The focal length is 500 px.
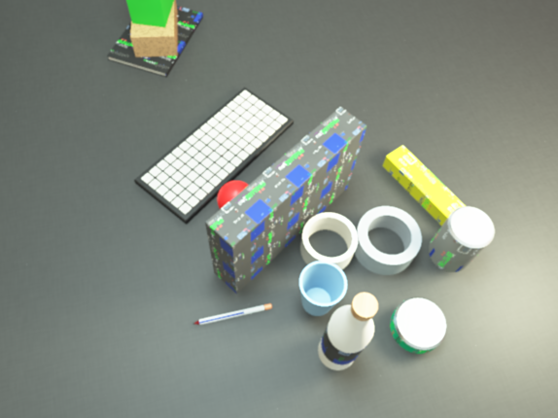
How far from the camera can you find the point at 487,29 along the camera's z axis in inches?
46.24

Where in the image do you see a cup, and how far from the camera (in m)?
(322,287), 0.837 m

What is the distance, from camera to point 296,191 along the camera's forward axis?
28.67 inches

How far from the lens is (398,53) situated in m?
1.12

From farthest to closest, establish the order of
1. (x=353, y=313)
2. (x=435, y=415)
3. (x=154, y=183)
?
(x=154, y=183), (x=435, y=415), (x=353, y=313)

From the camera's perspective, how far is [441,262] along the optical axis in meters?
0.85

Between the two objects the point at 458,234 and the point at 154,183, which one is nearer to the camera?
the point at 458,234

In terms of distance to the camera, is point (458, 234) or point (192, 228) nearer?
point (458, 234)

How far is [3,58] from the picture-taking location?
1059 mm

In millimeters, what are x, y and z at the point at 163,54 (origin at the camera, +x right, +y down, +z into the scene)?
(-242, -324, 1064)

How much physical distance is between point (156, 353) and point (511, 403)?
1.821ft

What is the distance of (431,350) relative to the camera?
2.595 feet

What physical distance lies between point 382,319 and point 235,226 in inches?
12.24

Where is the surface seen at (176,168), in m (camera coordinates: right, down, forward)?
(-0.188, -0.074, 0.930)

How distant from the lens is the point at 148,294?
829 mm

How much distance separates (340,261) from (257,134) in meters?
0.31

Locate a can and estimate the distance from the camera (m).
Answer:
[461, 239], 0.779 m

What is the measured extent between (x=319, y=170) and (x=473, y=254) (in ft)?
0.95

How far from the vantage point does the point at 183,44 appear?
108.8 centimetres

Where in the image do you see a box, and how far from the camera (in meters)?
(283, 199), 0.710 meters
